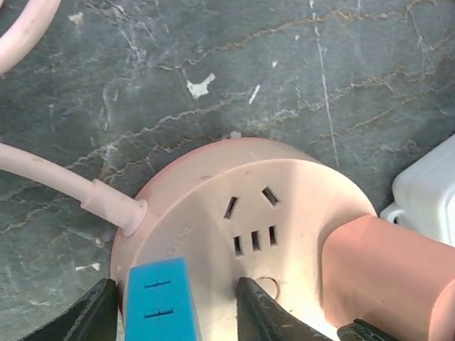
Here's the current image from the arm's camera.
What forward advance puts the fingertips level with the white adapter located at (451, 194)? 0.045 m
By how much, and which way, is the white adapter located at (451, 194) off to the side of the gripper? 0.116 m right
